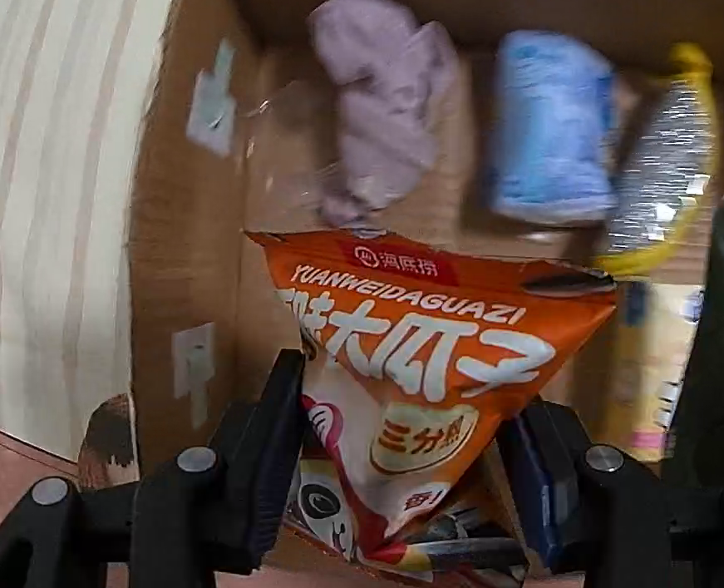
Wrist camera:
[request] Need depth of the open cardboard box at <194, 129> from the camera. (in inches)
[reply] 7.5 in
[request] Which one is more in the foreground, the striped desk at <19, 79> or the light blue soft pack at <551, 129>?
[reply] the light blue soft pack
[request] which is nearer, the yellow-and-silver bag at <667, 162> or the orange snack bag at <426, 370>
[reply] the orange snack bag
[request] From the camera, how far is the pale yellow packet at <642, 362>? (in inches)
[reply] 8.4 in
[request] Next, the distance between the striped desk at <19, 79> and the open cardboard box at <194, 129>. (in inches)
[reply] 8.1 in
